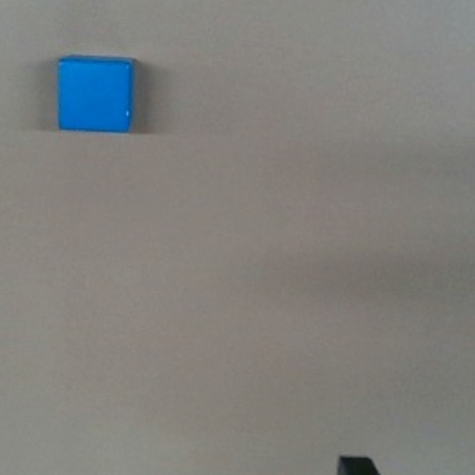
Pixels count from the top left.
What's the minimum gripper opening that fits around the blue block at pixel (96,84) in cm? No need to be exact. 5
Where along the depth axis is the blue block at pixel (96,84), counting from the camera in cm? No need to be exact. 47
